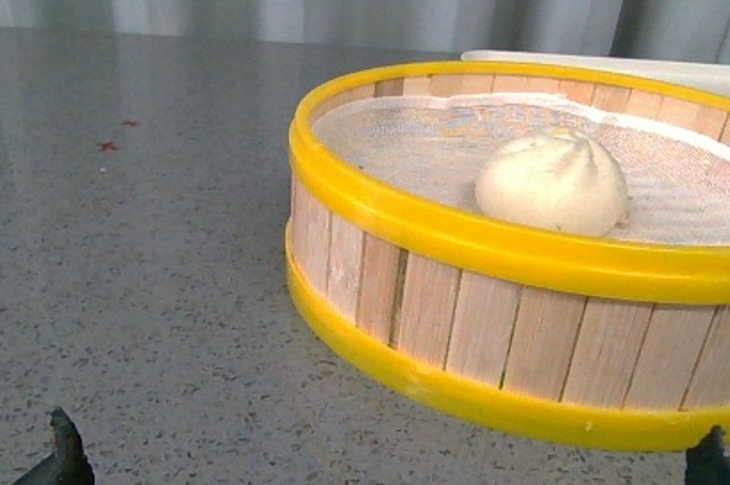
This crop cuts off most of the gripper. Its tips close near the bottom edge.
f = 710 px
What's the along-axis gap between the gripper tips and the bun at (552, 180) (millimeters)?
~176 millimetres
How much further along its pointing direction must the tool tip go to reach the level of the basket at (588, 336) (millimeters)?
~92 millimetres
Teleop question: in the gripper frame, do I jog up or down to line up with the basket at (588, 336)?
down
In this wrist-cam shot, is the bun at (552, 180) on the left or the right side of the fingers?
right
